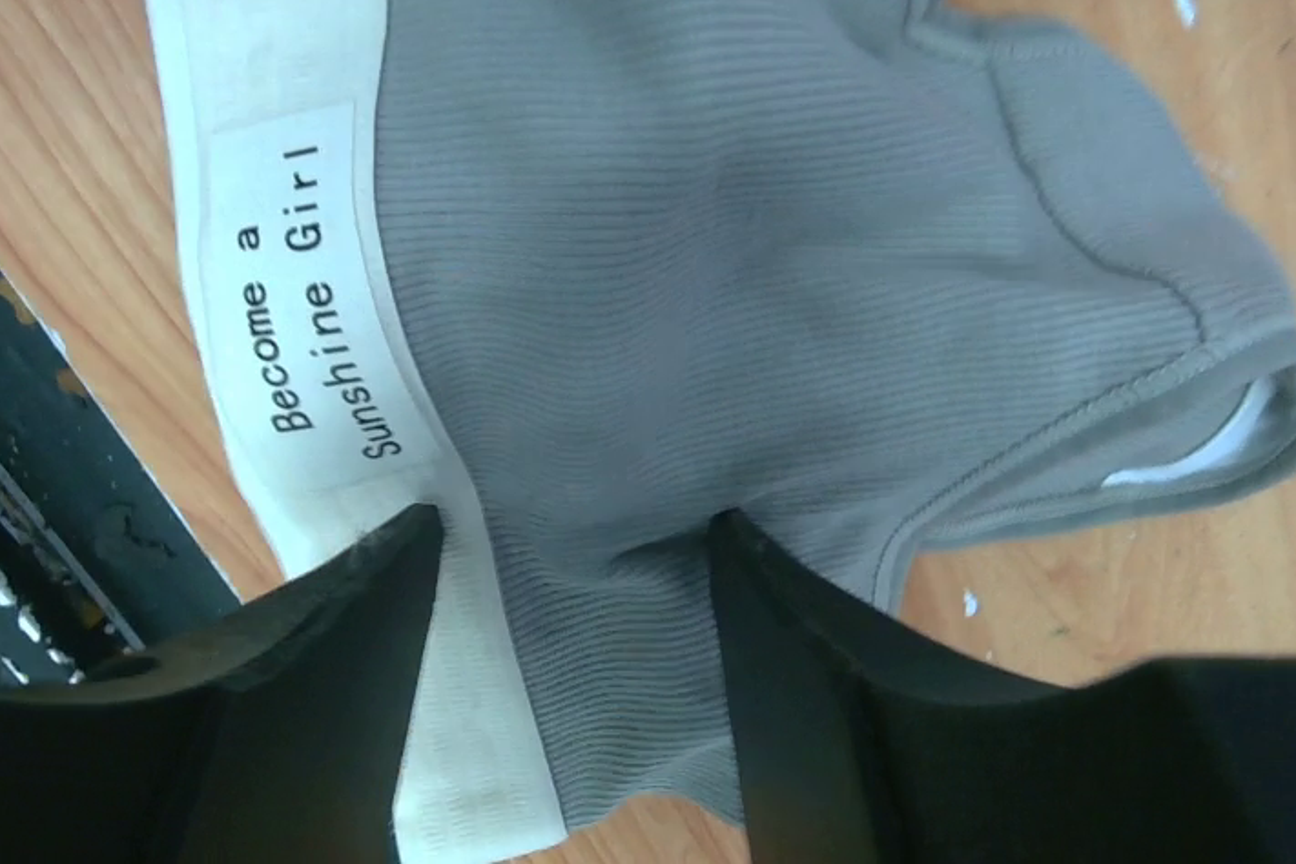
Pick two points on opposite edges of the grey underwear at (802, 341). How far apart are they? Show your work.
Actual span ~ 18.0 cm
Endpoints: (225, 443), (1273, 259)
Span in pixels = sqrt((1273 - 225)**2 + (443 - 259)**2) = 1064 px
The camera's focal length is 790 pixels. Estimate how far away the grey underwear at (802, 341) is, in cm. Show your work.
Distance from the camera = focal length * actual span / span in pixels = 790 * 18.0 / 1064 = 13.4 cm
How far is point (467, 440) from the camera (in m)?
0.134
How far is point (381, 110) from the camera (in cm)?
11.8
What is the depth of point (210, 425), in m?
0.142
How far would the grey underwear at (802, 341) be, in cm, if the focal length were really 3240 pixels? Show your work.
Distance from the camera = focal length * actual span / span in pixels = 3240 * 18.0 / 1064 = 54.8 cm
